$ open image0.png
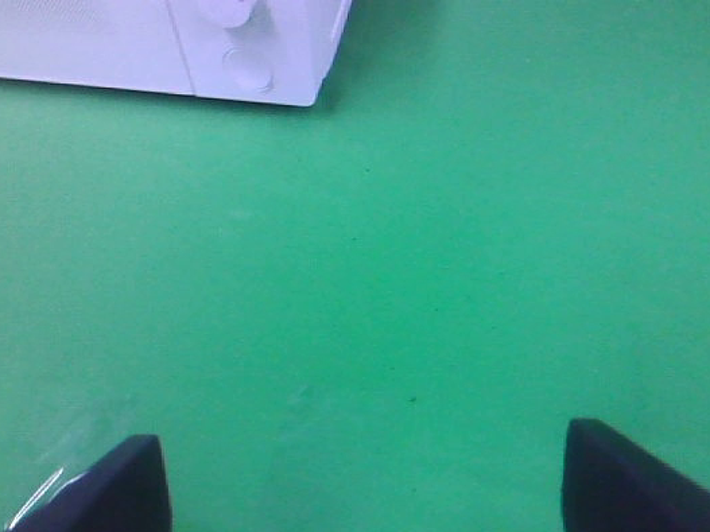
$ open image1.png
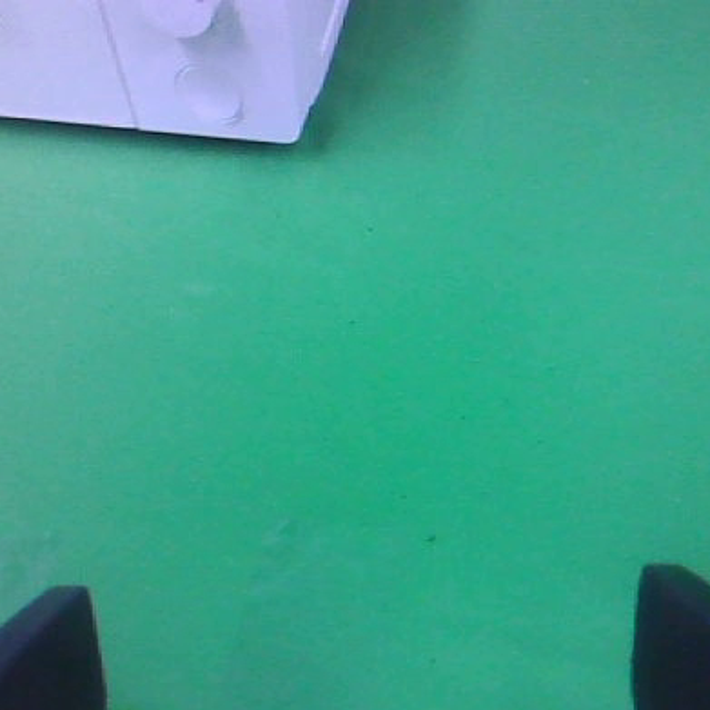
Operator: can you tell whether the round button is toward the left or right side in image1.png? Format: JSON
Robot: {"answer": "left"}
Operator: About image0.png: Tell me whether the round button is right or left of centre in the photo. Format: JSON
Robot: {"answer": "left"}
